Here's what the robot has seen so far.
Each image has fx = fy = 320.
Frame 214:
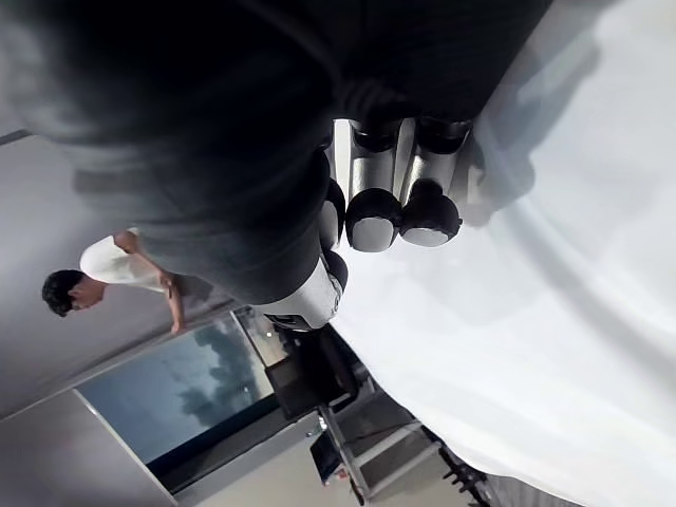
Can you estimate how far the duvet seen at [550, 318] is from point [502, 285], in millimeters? 24mm
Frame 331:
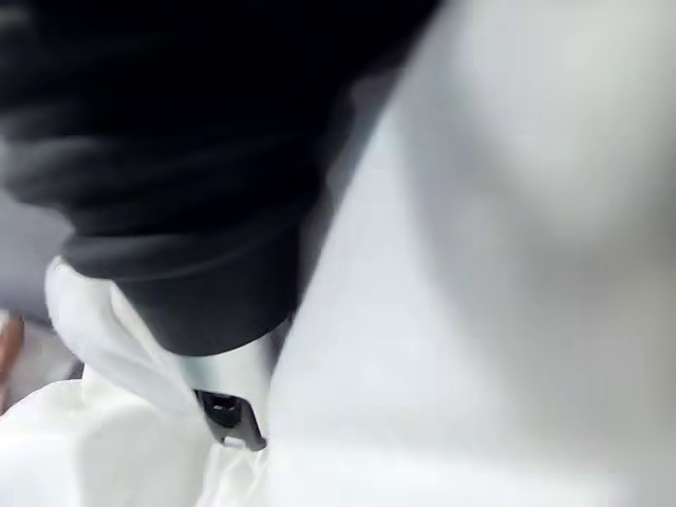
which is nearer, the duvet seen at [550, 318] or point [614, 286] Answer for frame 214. point [614, 286]
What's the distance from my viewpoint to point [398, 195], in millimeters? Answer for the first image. 134mm
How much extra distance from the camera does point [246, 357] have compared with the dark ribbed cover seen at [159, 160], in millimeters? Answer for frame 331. 25mm
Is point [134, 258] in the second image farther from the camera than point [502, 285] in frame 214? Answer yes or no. no
